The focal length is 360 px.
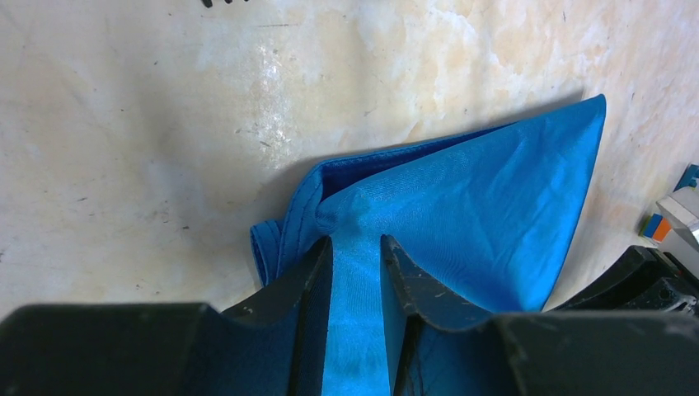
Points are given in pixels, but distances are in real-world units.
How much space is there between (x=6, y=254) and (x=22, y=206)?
0.044ft

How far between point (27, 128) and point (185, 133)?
3.5 centimetres

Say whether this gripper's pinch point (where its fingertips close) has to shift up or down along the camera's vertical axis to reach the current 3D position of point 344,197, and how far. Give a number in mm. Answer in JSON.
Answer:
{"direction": "up", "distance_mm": 19}

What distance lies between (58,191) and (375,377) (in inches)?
6.95

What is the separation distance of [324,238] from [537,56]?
15.9 cm

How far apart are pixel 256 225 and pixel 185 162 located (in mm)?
34

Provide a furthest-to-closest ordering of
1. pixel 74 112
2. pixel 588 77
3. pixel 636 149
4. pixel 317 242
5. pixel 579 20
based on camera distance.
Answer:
pixel 636 149
pixel 588 77
pixel 579 20
pixel 317 242
pixel 74 112

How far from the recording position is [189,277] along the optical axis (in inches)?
4.80

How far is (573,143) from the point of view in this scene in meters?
0.24

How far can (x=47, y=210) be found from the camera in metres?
0.09

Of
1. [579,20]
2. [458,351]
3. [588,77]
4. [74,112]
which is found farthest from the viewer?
[588,77]

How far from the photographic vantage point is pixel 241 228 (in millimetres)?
128

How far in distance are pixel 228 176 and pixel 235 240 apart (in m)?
0.03

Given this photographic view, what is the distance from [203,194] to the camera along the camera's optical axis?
0.12 meters

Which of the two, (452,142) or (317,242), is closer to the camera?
(317,242)

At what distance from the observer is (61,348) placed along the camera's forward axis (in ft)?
0.10

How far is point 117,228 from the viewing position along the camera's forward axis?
0.339ft

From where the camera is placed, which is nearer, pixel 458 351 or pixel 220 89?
pixel 458 351

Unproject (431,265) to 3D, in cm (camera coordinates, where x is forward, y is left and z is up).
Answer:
(20.5, -4.4, -3.9)

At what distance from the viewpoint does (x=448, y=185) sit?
18.5 centimetres

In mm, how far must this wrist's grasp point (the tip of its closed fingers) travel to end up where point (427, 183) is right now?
50

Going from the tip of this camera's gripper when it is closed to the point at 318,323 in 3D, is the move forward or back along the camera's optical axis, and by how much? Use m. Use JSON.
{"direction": "back", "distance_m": 0.047}

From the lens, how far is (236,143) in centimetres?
11.6

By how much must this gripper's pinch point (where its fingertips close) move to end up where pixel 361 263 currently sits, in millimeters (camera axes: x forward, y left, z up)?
(18, -3, -11)

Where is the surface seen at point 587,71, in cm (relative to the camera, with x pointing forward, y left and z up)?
(23.8, -15.7, 8.6)

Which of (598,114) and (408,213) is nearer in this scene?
(408,213)

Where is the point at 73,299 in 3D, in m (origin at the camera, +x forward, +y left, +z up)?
(0.103, 0.082, -0.030)
